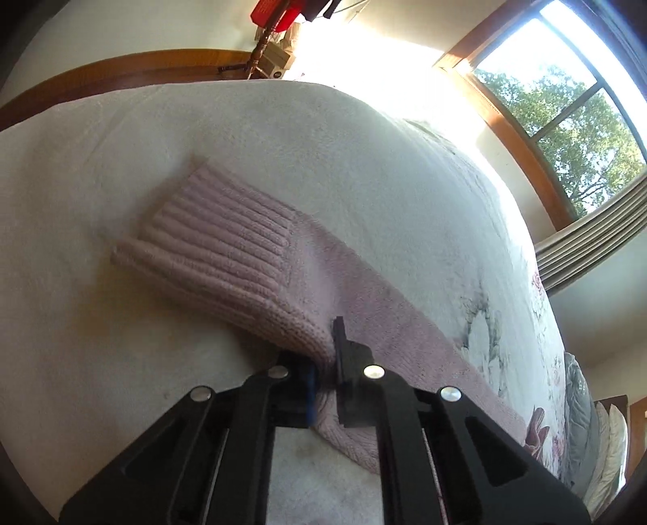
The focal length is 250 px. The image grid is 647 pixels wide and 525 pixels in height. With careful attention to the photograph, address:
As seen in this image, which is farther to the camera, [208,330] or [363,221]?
[363,221]

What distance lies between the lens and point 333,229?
0.17 m

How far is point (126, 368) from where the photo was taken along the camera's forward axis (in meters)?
0.08

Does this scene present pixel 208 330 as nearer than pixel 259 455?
No

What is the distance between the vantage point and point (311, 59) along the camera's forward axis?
1492mm

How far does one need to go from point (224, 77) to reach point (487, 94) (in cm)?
184.1

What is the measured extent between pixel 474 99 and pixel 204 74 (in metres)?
1.85

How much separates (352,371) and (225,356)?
64mm

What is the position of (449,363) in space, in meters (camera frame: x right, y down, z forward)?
(0.106, 0.082, 0.182)

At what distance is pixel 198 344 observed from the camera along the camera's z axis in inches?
4.02

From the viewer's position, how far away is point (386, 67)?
4.269 feet

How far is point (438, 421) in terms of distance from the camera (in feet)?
0.19

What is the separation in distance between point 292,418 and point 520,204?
1779 mm

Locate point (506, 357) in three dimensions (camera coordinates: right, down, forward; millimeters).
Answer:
(271, 136, 283)

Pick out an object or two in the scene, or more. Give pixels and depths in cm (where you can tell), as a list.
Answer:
- ribbed cuff [218,238]: 10.8 cm
- bed [283,137]

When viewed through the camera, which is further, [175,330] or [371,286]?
[371,286]

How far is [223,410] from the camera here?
6.2cm

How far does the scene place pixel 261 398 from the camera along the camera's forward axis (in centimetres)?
6.2
